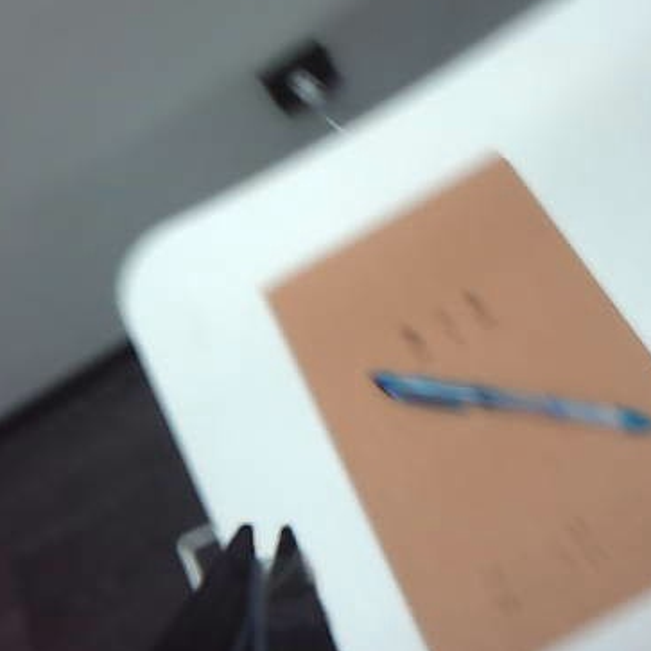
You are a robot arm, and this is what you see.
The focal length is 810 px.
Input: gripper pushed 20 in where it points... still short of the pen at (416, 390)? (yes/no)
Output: no
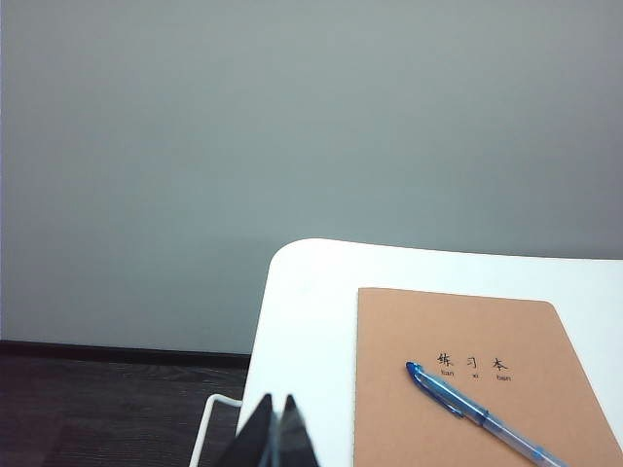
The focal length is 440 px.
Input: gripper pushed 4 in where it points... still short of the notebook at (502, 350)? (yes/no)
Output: yes
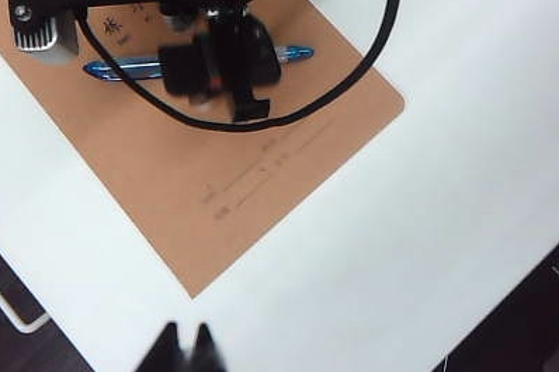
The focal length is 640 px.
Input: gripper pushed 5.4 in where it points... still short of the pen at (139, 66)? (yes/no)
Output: yes
